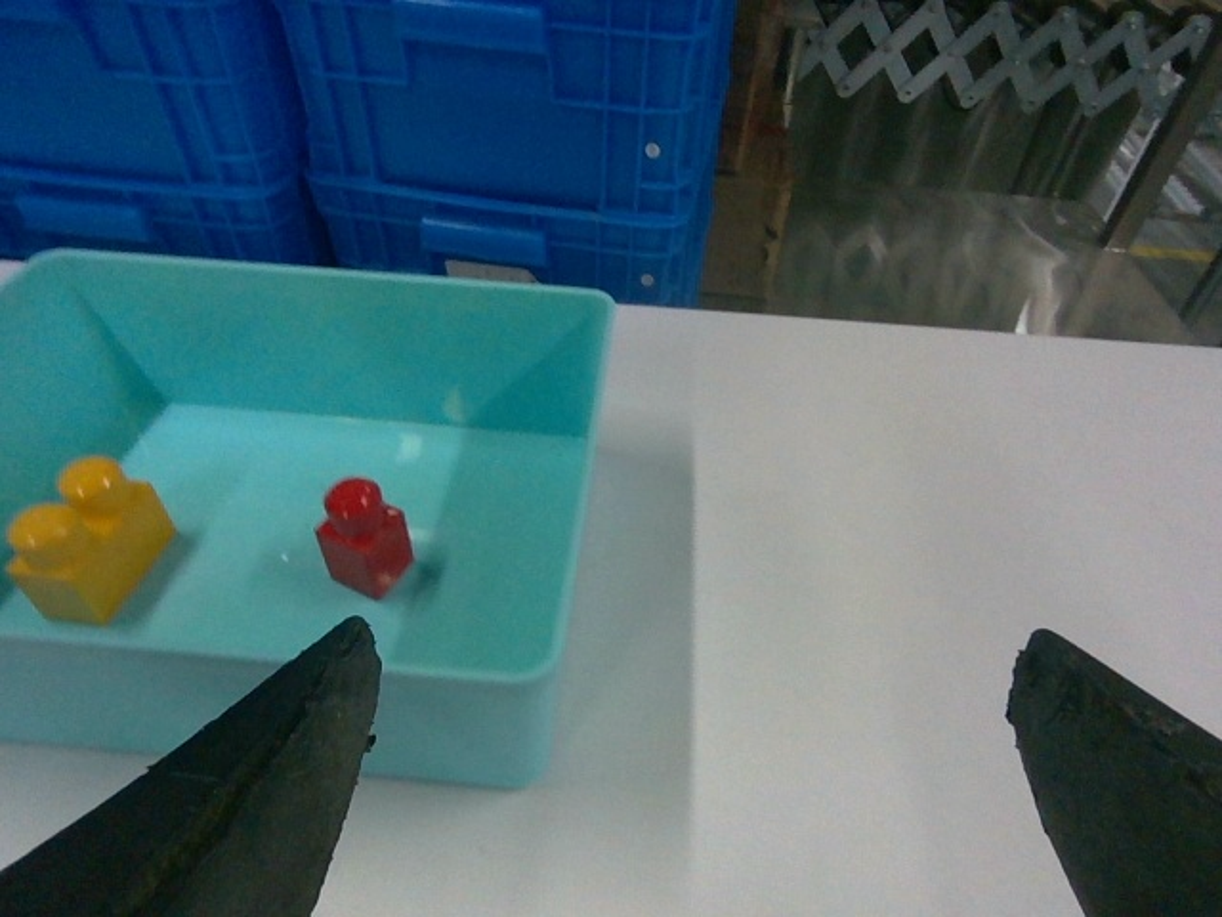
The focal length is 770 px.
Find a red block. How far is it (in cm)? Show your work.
Location: (365, 535)
Opposite edges: (328, 570), (392, 507)
Span in pixels = sqrt((392 - 328)^2 + (570 - 507)^2) = 90 px
True span ≈ 4.5 cm
Depth = focal length * true span / span in pixels = 770 * 4.5 / 90 = 38.5 cm
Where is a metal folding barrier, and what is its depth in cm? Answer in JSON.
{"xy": [991, 60], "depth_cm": 131.2}
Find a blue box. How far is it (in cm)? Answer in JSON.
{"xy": [573, 400], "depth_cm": 45.1}
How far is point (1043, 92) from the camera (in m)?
1.327
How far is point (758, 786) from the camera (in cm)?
32.7
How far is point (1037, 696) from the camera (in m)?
0.095
